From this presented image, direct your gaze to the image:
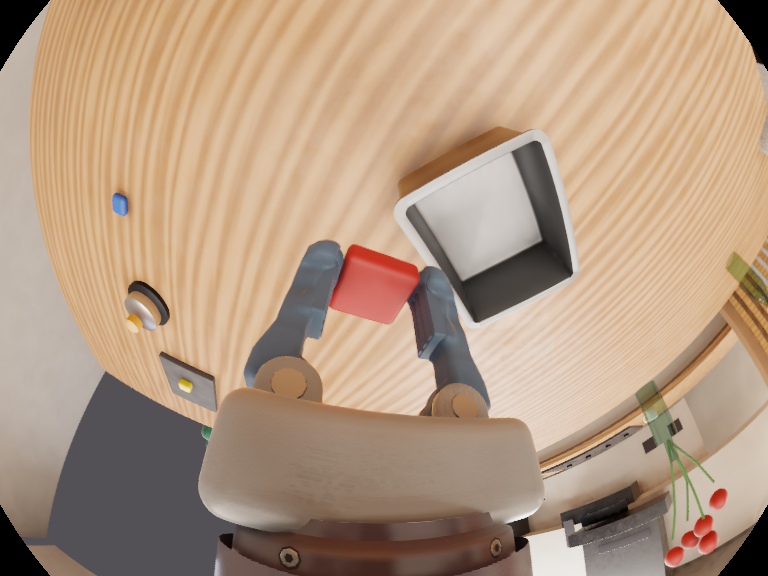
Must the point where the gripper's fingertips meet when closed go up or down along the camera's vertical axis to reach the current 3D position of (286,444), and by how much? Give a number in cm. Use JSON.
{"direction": "down", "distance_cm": 3.3}

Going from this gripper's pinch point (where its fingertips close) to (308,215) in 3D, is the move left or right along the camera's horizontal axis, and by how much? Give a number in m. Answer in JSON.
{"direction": "left", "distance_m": 0.082}

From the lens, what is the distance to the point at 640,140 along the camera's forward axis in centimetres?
19.1

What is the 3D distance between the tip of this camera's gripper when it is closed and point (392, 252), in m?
0.197

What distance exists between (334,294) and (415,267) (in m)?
0.039

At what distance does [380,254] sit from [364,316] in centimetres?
3.2

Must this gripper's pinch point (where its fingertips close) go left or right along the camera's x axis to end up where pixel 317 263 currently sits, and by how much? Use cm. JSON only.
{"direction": "left", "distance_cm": 2.3}

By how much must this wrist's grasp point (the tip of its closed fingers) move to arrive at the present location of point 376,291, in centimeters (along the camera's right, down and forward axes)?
(0.0, 0.8, -0.5)

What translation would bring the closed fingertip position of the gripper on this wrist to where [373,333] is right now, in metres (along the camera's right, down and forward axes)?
(-0.013, 0.077, 0.285)

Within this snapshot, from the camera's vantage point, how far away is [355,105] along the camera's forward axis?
21.1 centimetres

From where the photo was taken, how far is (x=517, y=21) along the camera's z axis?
140 millimetres

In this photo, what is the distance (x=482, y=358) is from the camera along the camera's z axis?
453 mm

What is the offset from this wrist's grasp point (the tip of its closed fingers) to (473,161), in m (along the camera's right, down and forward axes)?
(0.069, -0.086, 0.049)

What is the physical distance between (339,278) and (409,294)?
1.26 inches

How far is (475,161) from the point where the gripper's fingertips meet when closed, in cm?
12.2

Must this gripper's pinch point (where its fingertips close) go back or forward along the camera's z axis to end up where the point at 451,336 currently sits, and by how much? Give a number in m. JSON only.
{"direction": "back", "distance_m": 0.029}

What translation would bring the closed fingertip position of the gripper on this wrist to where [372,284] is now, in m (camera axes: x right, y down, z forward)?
(-0.002, 0.005, -0.008)

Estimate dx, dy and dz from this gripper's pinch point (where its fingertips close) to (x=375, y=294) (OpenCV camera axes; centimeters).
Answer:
(-0.1, 0.9, -0.4)

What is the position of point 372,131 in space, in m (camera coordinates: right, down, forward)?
(-0.011, -0.152, 0.228)

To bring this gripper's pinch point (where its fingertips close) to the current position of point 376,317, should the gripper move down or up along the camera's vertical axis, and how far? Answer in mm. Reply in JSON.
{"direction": "down", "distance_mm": 21}
